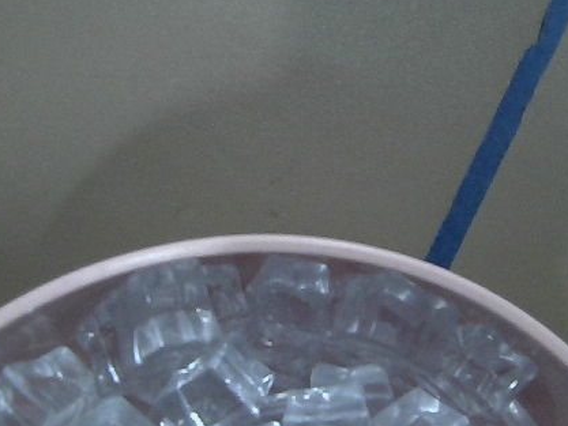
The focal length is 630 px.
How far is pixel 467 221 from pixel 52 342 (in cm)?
14.6

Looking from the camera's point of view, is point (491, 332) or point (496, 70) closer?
point (491, 332)

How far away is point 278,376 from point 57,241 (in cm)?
9.7

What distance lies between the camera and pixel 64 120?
220 millimetres

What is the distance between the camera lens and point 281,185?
0.226m

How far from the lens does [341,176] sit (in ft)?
0.743

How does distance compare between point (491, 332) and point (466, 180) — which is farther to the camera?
point (466, 180)

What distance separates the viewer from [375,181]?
0.227m

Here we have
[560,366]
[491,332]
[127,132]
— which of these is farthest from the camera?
[127,132]

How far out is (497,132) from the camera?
0.227 meters

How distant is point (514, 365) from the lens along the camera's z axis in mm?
164

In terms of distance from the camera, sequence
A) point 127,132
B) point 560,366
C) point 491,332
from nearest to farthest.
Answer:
point 560,366
point 491,332
point 127,132

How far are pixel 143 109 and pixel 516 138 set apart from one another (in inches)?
5.30

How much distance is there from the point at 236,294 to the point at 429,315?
0.054m

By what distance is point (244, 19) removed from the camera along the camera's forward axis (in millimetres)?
218

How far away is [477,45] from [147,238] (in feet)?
0.449

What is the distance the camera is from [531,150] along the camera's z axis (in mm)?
228

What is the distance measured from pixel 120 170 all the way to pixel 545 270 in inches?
6.29

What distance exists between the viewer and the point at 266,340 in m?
0.181

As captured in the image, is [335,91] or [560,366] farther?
[335,91]

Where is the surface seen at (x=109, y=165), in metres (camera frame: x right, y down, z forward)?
(-0.062, -0.017, 0.223)

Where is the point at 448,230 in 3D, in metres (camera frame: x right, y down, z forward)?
(0.060, 0.006, 0.231)

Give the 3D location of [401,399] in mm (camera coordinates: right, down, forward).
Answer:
(33, 53, 180)
